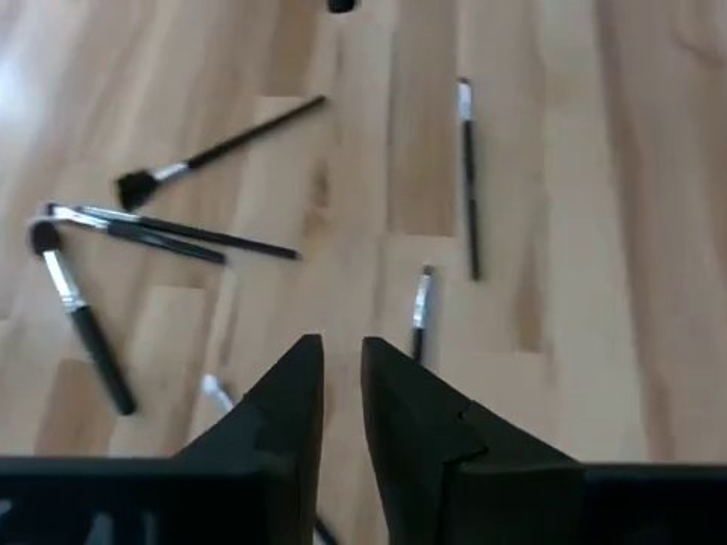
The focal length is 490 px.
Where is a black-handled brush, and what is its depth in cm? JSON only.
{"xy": [141, 182], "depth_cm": 32.1}
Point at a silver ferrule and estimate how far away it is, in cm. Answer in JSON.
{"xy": [67, 288], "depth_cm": 29.0}
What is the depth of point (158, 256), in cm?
29.9
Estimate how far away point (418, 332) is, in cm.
25.6
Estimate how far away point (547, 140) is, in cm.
29.0
